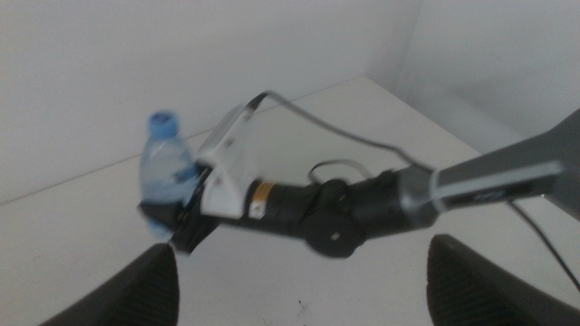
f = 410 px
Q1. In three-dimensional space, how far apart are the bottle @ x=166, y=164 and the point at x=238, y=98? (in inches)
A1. About 14.2 inches, straight-line.

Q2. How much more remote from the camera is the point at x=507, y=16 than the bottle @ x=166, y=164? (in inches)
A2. That's about 13.3 inches.

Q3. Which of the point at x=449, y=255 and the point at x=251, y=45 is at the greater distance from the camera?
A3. The point at x=251, y=45, I'd say.

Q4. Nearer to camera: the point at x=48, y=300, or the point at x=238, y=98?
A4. The point at x=48, y=300 is nearer.

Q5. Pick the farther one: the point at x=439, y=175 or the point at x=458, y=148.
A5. Probably the point at x=458, y=148.

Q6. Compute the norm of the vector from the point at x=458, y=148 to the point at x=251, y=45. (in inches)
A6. That's roughly 16.6 inches.

